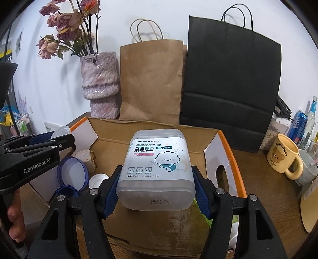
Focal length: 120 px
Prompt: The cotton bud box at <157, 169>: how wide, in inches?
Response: 2.2 in

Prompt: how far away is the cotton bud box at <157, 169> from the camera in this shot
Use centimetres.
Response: 9.2 cm

